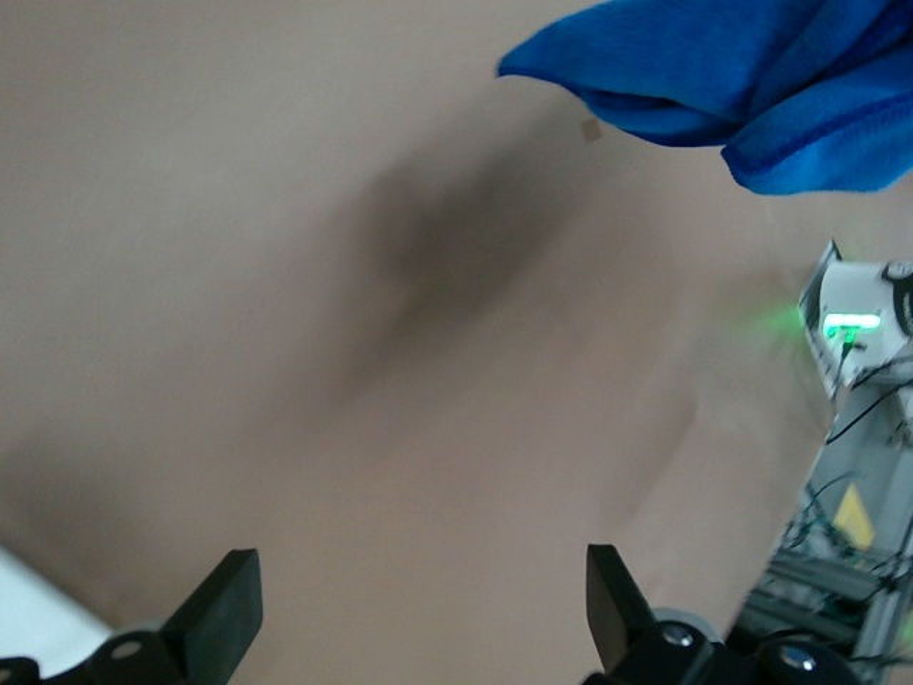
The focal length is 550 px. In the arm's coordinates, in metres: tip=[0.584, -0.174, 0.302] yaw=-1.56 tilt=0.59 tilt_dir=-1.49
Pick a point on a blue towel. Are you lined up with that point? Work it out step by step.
Blue towel: at (801, 84)
Going straight down, the gripper lands at: (223, 418)
Offset right in the image ≈ 0.209 m
Offset up in the image ≈ 0.180 m
Image right, in the arm's axes = (cos(yaw), sin(yaw)) = (cos(-1.56), sin(-1.56)) = (0.011, -1.000)
Image up, in the arm's axes = (-sin(yaw), cos(yaw)) = (1.000, 0.011)
Move = offset right × image right + offset up × image up = 0.209 × (0.011, -1.000) + 0.180 × (1.000, 0.011) = (0.182, -0.207) m
New position = tip + move = (0.584, -0.174) + (0.182, -0.207) = (0.766, -0.381) m
Length of the move = √(0.182² + (-0.207)²) = 0.276 m
Lined up (within 0.02 m)? 0.276 ≥ 0.02, so no
